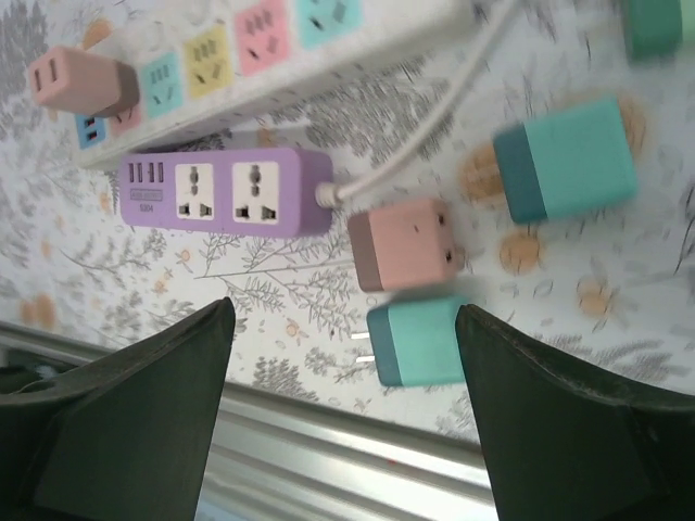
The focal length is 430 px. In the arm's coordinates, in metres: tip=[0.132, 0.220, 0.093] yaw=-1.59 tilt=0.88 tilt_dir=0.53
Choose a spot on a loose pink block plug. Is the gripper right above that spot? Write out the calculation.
Loose pink block plug: pixel (402, 244)
Going straight down, the gripper lands at: (415, 284)
Gap right in the picture ≈ -0.006 m
Gap up in the picture ≈ 0.018 m
Picture right, in the arm's axes = (cos(yaw), sin(yaw)) = (cos(-1.59), sin(-1.59)) = (-0.019, -1.000)
Picture up, in the arm's axes = (-sin(yaw), cos(yaw)) = (1.000, -0.019)
Move = gap right · picture right + gap up · picture up = -0.006 · (-0.019, -1.000) + 0.018 · (1.000, -0.019) = (0.018, 0.006) m
Target = tip + move = (0.132, 0.220) + (0.018, 0.006) = (0.150, 0.226) m
Distance to move = √(0.018² + 0.006²) = 0.019 m
Lined up (within 0.02 m)? 0.019 < 0.02, so yes
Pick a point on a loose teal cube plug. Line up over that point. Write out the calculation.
Loose teal cube plug: pixel (418, 342)
Going straight down, the gripper lands at: (415, 284)
Gap right in the picture ≈ 0.003 m
Gap up in the picture ≈ -0.028 m
Picture right, in the arm's axes = (cos(yaw), sin(yaw)) = (cos(-1.59), sin(-1.59)) = (-0.019, -1.000)
Picture up, in the arm's axes = (-sin(yaw), cos(yaw)) = (1.000, -0.019)
Move = gap right · picture right + gap up · picture up = 0.003 · (-0.019, -1.000) + (-0.028) · (1.000, -0.019) = (-0.028, -0.002) m
Target = tip + move = (0.132, 0.220) + (-0.028, -0.002) = (0.104, 0.218) m
Distance to move = √((-0.028)² + (-0.002)²) = 0.028 m
Lined up before moving (within 0.02 m)? 0.028 ≥ 0.02, so no
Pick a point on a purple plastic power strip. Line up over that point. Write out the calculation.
Purple plastic power strip: pixel (228, 193)
Going straight down, the gripper lands at: (415, 284)
Gap right in the picture ≈ -0.115 m
Gap up in the picture ≈ 0.042 m
Picture right, in the arm's axes = (cos(yaw), sin(yaw)) = (cos(-1.59), sin(-1.59)) = (-0.019, -1.000)
Picture up, in the arm's axes = (-sin(yaw), cos(yaw)) = (1.000, -0.019)
Move = gap right · picture right + gap up · picture up = -0.115 · (-0.019, -1.000) + 0.042 · (1.000, -0.019) = (0.044, 0.114) m
Target = tip + move = (0.132, 0.220) + (0.044, 0.114) = (0.176, 0.334) m
Distance to move = √(0.044² + 0.114²) = 0.122 m
Lined up before moving (within 0.02 m)? 0.122 ≥ 0.02, so no
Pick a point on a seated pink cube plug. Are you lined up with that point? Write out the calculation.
Seated pink cube plug: pixel (81, 81)
Going straight down, the gripper lands at: (415, 284)
Gap right in the picture ≈ -0.192 m
Gap up in the picture ≈ 0.106 m
Picture right, in the arm's axes = (cos(yaw), sin(yaw)) = (cos(-1.59), sin(-1.59)) = (-0.019, -1.000)
Picture up, in the arm's axes = (-sin(yaw), cos(yaw)) = (1.000, -0.019)
Move = gap right · picture right + gap up · picture up = -0.192 · (-0.019, -1.000) + 0.106 · (1.000, -0.019) = (0.110, 0.190) m
Target = tip + move = (0.132, 0.220) + (0.110, 0.190) = (0.242, 0.410) m
Distance to move = √(0.110² + 0.190²) = 0.220 m
Lined up (within 0.02 m)? 0.220 ≥ 0.02, so no
